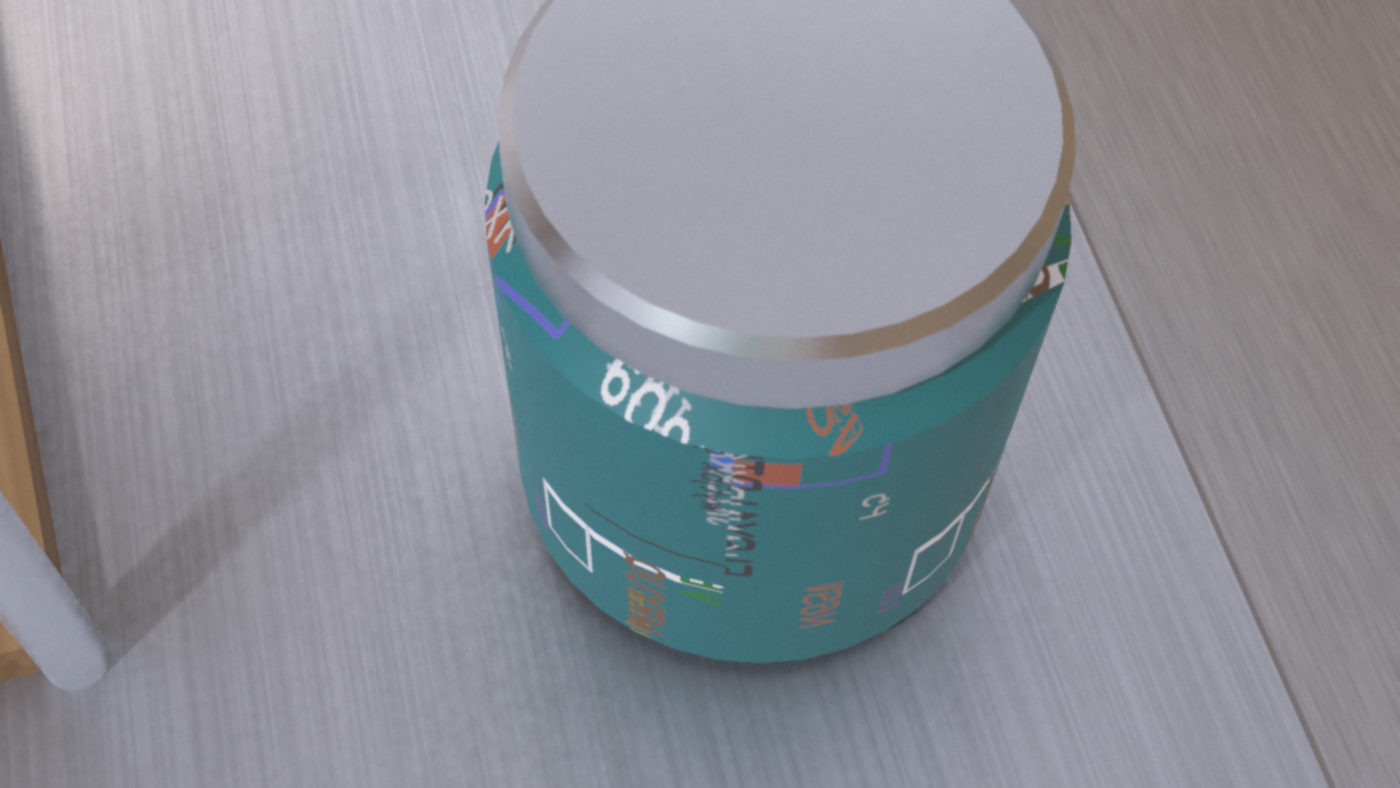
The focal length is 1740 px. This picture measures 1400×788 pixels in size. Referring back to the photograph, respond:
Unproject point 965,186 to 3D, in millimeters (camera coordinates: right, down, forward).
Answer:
(32, -25, 213)

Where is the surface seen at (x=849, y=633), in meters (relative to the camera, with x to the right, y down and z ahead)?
(0.023, 0.037, 0.271)

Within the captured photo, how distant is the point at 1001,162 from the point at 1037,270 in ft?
0.047

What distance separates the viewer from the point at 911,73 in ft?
0.729

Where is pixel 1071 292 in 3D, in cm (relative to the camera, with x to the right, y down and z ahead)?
(6.8, -1.9, 31.9)

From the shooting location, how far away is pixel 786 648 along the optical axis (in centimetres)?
27.1

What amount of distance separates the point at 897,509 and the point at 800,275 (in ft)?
0.149

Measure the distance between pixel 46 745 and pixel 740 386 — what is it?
0.448 feet

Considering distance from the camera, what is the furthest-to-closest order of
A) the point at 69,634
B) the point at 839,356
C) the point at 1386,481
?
the point at 1386,481, the point at 69,634, the point at 839,356

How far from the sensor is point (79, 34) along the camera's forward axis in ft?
1.133

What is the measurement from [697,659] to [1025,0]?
1.364m

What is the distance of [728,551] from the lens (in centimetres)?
24.1

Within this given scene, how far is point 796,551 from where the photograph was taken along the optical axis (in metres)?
0.240

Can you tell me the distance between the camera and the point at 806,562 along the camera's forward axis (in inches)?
9.60

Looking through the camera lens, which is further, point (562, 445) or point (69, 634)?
point (69, 634)

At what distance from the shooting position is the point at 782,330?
0.202 m

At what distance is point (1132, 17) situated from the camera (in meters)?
1.547

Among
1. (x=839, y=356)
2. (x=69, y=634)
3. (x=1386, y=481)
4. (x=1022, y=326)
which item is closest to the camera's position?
(x=839, y=356)

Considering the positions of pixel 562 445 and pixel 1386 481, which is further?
pixel 1386 481

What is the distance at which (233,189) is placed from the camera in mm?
327

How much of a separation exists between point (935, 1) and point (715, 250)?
0.050 meters

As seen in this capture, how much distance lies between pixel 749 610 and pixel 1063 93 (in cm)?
8.8

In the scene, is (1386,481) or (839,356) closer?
(839,356)
